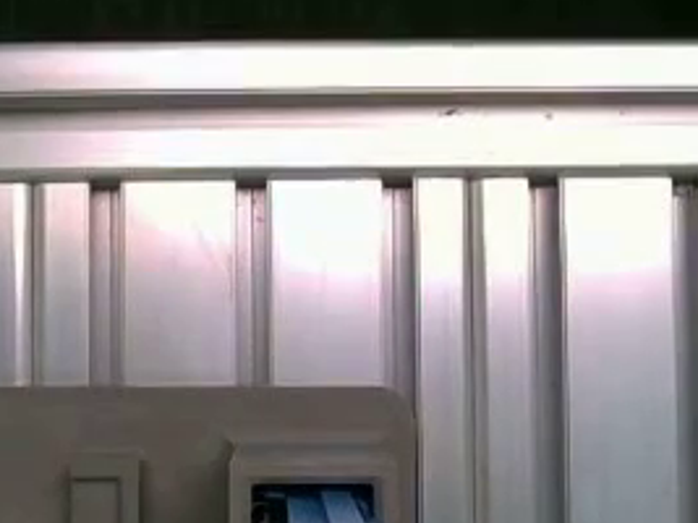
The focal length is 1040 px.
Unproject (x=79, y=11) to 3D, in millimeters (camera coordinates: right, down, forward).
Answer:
(-283, -261, 1073)

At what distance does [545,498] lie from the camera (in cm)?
28.1

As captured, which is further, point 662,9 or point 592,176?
point 662,9

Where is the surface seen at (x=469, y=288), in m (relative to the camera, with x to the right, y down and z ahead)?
(0.032, 0.008, 0.284)

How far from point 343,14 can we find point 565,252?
848mm

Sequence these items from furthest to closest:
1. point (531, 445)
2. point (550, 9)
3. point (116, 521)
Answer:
point (550, 9) → point (531, 445) → point (116, 521)

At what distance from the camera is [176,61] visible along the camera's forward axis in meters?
0.278

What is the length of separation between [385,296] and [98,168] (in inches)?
3.35

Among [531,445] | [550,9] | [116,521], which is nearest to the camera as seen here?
[116,521]

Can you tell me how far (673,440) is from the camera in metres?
0.285

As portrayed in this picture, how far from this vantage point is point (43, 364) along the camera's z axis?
0.892 feet

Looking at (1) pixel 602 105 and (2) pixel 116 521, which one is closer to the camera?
(2) pixel 116 521

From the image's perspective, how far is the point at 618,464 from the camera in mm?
283

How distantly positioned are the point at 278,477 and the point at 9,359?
0.083 meters

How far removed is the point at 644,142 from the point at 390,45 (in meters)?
0.074

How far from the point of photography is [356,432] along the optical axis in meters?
0.270

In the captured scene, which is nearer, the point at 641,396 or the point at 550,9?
the point at 641,396

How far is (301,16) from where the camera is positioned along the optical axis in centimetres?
108.8

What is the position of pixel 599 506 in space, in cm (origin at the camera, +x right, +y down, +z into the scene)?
(6.8, 6.6, 28.2)

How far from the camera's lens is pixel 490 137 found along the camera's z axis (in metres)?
0.286

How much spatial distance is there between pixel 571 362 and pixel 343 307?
0.208ft

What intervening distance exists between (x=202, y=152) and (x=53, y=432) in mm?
84

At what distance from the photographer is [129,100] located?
0.911 ft
